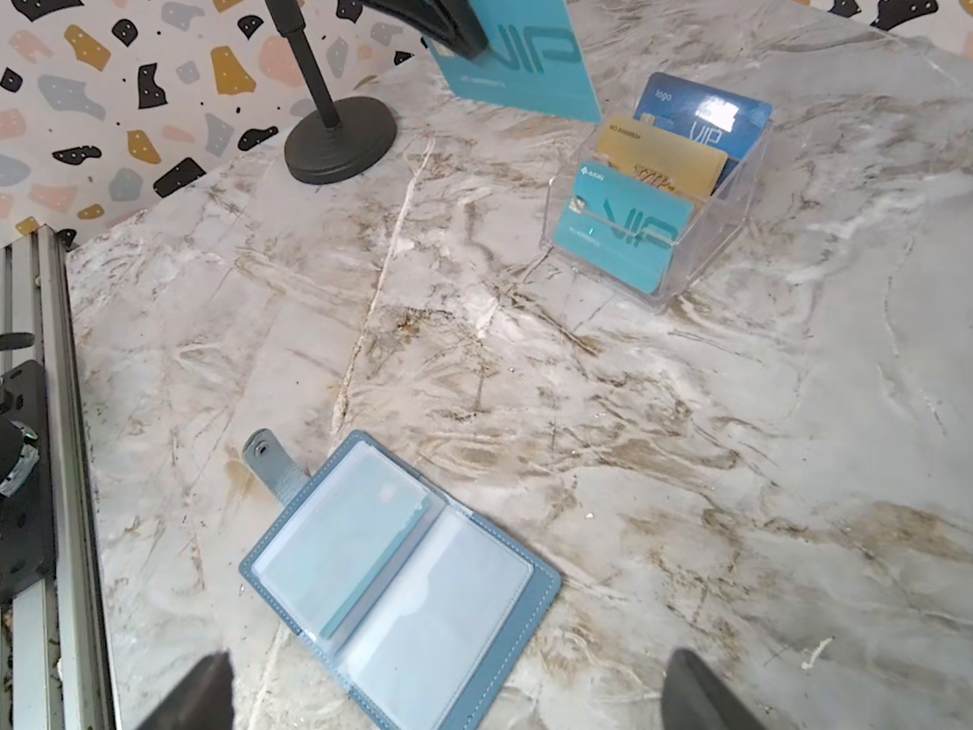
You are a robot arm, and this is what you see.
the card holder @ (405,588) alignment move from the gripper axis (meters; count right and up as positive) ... -0.020, -0.154
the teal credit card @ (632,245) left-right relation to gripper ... right
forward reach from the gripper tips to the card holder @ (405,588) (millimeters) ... 159
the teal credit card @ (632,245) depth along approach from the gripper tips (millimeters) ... 306
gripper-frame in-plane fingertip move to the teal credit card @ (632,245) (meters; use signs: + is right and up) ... 0.124, -0.030
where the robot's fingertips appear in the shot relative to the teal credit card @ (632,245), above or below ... below
